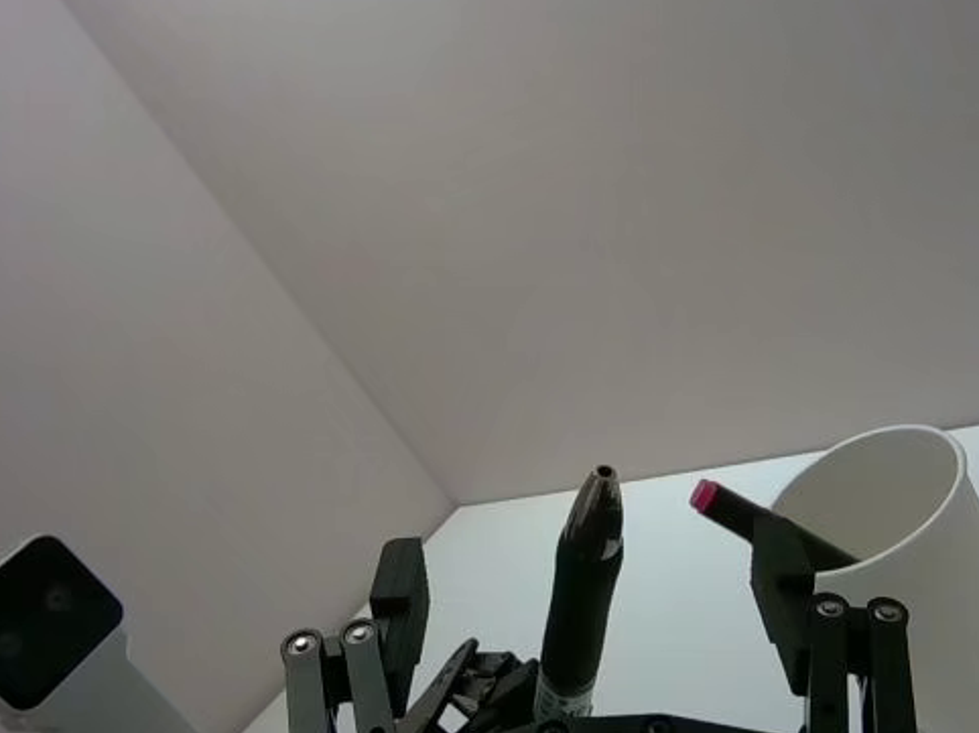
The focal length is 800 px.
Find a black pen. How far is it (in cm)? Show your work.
Pixel: (590, 547)
Opposite edges: (552, 589), (611, 599)
Size in the image = sqrt((611 - 552)**2 + (599 - 589)**2) = 60 px
Real size ~ 1.1 cm
Distance from the camera = focal length * real size / size in the image = 800 * 1.1 / 60 = 14.7 cm
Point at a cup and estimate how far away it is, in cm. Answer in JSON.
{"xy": [888, 496], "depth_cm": 35.5}
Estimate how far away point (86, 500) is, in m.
0.692
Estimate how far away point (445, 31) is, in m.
0.567
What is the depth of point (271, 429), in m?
0.817
